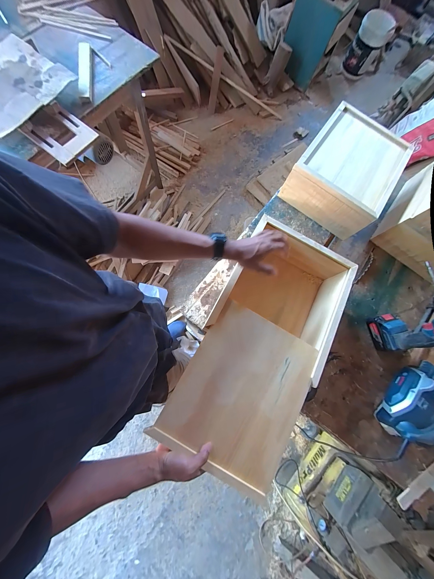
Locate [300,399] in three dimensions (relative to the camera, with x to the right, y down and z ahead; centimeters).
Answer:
(19.7, 26.1, 47.1)

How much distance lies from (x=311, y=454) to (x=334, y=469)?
153 mm

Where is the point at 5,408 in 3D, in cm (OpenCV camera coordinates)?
(-18.7, 10.5, 17.6)

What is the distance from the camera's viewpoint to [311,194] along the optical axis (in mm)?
675

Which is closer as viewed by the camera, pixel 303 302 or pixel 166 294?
pixel 303 302

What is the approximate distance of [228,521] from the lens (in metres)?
1.176

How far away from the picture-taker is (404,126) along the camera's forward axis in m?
1.472

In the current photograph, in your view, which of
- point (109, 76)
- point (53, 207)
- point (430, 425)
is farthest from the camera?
point (109, 76)

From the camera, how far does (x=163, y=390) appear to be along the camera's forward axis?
0.560 m

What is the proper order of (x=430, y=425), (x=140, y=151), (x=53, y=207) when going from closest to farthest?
(x=53, y=207) < (x=430, y=425) < (x=140, y=151)

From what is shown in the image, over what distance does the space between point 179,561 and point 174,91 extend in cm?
315.9

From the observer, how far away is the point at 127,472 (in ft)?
1.222

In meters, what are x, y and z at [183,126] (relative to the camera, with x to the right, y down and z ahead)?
(-0.289, -1.402, 1.708)

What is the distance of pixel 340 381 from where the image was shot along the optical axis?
0.631m

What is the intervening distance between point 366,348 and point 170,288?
119.5cm

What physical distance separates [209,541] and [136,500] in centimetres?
47.0

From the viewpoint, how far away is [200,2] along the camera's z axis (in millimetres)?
1448

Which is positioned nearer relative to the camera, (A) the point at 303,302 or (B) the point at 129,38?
(A) the point at 303,302

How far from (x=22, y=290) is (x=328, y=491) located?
4.945ft

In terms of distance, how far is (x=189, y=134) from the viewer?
5.537ft

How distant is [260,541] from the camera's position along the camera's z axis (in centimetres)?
116.4

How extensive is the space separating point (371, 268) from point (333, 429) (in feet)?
1.839

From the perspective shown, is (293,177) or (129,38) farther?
(129,38)
